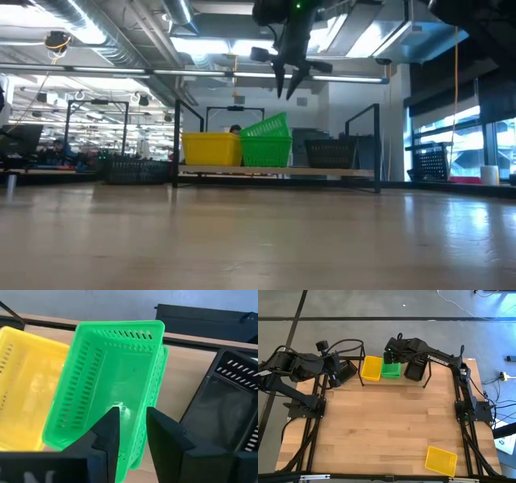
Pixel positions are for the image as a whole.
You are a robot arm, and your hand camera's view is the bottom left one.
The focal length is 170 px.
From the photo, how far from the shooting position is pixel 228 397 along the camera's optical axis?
277 mm

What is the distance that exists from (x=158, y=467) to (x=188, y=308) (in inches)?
30.26

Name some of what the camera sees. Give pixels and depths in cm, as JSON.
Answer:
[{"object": "green basket", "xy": [113, 381], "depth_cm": 26.7}]

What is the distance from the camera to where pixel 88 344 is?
23.4 cm

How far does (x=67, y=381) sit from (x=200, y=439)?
0.18 m

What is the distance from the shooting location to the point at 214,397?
0.28 metres

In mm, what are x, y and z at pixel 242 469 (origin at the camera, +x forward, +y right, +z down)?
(37, 23, 17)

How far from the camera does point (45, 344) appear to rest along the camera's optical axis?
25.5 centimetres

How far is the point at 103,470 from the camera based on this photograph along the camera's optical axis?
0.05 metres

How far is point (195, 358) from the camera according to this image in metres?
0.29

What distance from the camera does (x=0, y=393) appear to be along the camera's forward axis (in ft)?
0.84

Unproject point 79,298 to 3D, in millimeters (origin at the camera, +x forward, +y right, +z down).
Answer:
(1191, -352, -622)

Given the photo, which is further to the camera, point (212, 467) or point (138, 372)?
point (138, 372)

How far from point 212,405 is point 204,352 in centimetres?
8.5

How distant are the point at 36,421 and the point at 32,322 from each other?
203mm

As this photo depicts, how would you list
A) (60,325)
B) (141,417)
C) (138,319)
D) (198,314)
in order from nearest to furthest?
(141,417) → (60,325) → (198,314) → (138,319)

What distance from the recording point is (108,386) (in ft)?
0.87

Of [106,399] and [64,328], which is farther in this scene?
[64,328]
